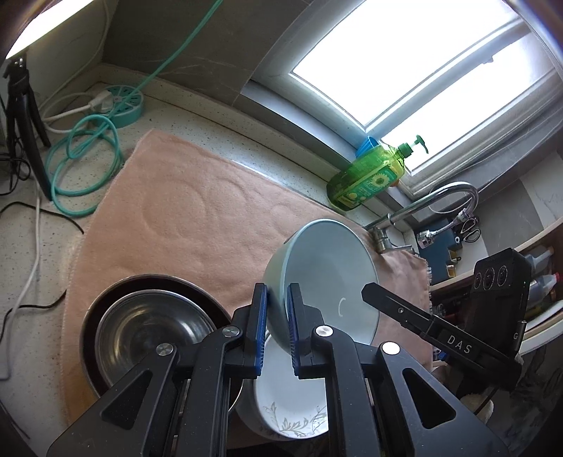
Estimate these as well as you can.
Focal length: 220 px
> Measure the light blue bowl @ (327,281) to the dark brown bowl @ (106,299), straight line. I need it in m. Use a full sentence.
The distance separating the light blue bowl @ (327,281) and the dark brown bowl @ (106,299) is roughly 0.183 metres.
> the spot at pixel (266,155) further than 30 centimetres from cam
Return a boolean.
true
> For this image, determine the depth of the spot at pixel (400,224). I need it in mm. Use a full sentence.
The camera sees the spot at pixel (400,224) at a depth of 729 millimetres.
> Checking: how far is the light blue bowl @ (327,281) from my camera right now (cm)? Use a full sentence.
The distance from the camera to the light blue bowl @ (327,281) is 17.8 centimetres.
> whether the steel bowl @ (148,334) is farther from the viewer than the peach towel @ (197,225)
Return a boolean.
false
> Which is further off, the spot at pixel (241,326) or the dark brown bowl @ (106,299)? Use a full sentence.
Comparing the dark brown bowl @ (106,299) and the spot at pixel (241,326), the more distant object is the dark brown bowl @ (106,299).
